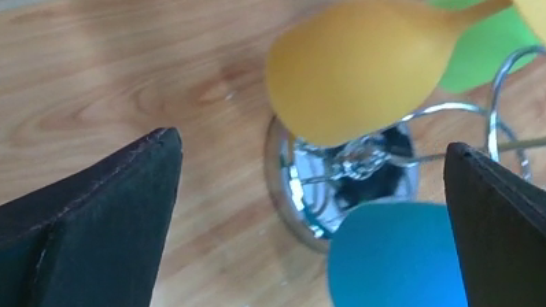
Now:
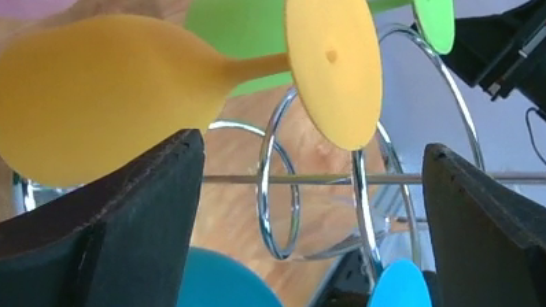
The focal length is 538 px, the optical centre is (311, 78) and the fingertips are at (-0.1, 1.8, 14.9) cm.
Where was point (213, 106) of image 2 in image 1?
[443, 52]
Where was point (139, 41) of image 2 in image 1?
[378, 6]
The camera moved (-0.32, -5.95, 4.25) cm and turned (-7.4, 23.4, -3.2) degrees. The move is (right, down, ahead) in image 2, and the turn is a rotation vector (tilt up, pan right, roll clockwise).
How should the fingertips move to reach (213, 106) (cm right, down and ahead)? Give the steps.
Same point in image 1: (443, 52)
Lens distortion: small
With the camera's turn undone = (443, 52) rotated by (7.4, -23.4, 3.2) degrees = (223, -17)
Shift in y = -17 - 106 = -123 px
Pixels from centre = -17 - 78 = -95 px
Depth = (focal length · move down - pixels from centre · move ahead) / shift = (538 · (-5.95) - (-95) · 4.25) / (-123) = (-3201.1 - (-403.75)) / (-123) = -2797.35 / (-123) = 22.7 cm
Right of the camera = (x - centre x) · depth / focal length = (213 - 311) · 22.7 / 538 = -4.1 cm
Down from the camera = (y - centre y) · depth / focal length = (106 - 78) · 22.7 / 538 = 1.2 cm
From the fingertips = (right, down, depth) - fingertips = (-4.1, 1.2, 22.7) - (-0.1, 1.8, 14.9) = (-4.0, -0.6, 7.8) cm
If I closed now, would that point be between the fingertips? no
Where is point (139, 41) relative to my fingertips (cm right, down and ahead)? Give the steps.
Same point in image 1: (378, 6)
Lens distortion: small
With the camera's turn undone = (378, 6) rotated by (7.4, -23.4, 3.2) degrees = (159, -73)
Shift in y = -73 - 41 = -114 px
Pixels from centre = -73 - 78 = -151 px
Depth = (focal length · move down - pixels from centre · move ahead) / shift = (538 · (-5.95) - (-151) · 4.25) / (-114) = (-3201.1 - (-641.75)) / (-114) = -2559.35 / (-114) = 22.5 cm
Right of the camera = (x - centre x) · depth / focal length = (139 - 311) · 22.5 / 538 = -7.2 cm
Down from the camera = (y - centre y) · depth / focal length = (41 - 78) · 22.5 / 538 = -1.5 cm
From the fingertips = (right, down, depth) - fingertips = (-7.2, -1.5, 22.5) - (-0.1, 1.8, 14.9) = (-7.1, -3.3, 7.6) cm
If I closed now, would that point be between the fingertips? no
